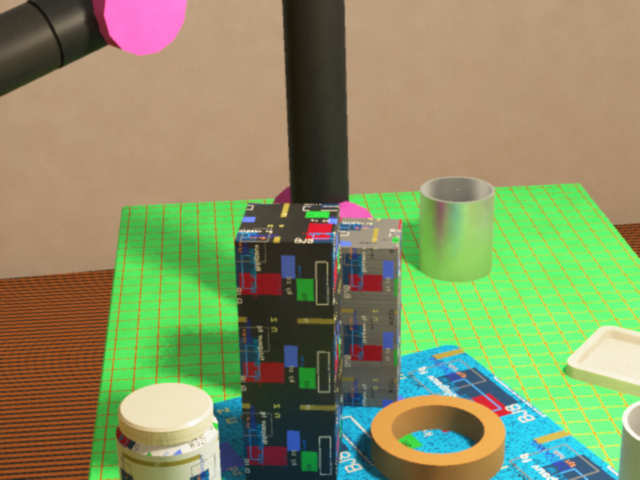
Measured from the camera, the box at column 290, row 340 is 0.99m away.
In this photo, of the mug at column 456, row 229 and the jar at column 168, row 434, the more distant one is the mug.
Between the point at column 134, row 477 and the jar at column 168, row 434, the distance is 0.05m.
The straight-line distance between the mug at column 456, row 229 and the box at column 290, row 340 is 0.42m.
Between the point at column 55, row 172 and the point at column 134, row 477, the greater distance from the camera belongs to the point at column 55, row 172.
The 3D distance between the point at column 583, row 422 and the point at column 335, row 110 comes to 0.36m.
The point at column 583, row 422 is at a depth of 1.12m.
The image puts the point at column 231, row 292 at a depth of 1.37m.
